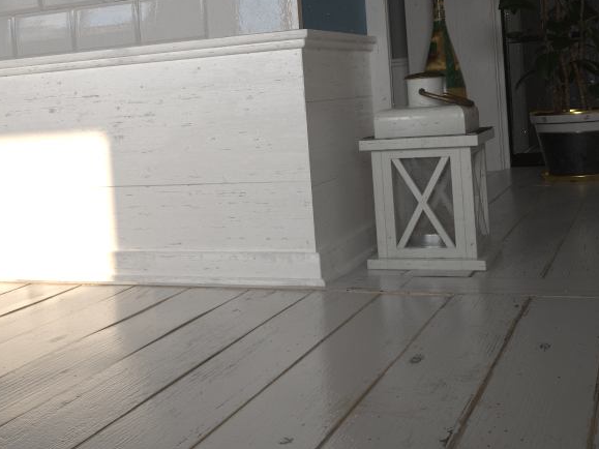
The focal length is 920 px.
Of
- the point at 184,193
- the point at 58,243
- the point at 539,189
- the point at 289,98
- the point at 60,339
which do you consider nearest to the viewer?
the point at 60,339

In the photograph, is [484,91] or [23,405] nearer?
[23,405]

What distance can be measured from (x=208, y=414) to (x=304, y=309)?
24.5 inches

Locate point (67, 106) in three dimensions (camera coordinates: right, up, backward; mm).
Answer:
(-607, 308, -2346)

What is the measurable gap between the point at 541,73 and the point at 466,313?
2.22 meters

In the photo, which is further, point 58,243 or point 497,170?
point 497,170

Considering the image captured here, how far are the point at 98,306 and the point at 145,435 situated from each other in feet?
2.79

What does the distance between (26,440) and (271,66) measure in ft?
3.71

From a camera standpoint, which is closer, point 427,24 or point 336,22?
point 336,22

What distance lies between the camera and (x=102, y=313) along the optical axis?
2.01 m

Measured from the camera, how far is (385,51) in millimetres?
2598

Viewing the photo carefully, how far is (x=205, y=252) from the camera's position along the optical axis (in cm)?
226

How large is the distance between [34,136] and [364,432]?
4.88 feet

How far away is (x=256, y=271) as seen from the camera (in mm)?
2212

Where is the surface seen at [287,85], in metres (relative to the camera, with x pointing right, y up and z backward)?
(-0.03, 0.32, -2.12)

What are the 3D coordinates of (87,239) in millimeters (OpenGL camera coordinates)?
(-557, -41, -2387)

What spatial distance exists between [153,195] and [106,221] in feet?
0.53

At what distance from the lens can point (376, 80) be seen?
2.62 meters

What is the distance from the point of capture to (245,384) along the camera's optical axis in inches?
58.1

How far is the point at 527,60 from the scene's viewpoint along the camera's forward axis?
15.2ft

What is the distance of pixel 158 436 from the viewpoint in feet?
4.16

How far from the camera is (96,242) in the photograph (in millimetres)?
2377

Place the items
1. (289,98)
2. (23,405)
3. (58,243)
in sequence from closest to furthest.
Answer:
(23,405)
(289,98)
(58,243)
